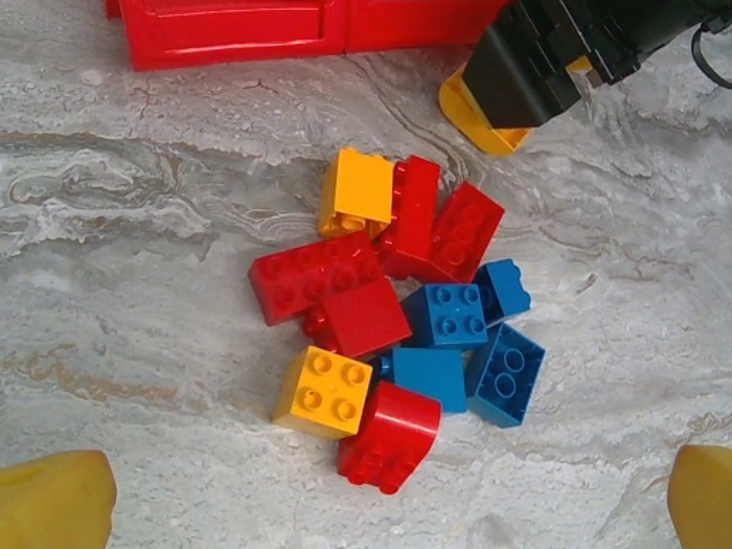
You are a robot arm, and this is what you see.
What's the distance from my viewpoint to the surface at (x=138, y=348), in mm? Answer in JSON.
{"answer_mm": 260}

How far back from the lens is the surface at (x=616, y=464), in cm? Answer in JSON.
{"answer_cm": 33.2}

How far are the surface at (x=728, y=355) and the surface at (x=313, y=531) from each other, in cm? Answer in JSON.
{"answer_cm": 32.9}

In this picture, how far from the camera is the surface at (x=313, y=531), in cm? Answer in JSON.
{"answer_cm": 25.9}

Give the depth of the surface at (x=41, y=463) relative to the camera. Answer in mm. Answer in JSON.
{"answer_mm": 85}

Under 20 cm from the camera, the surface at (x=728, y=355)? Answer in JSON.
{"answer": false}

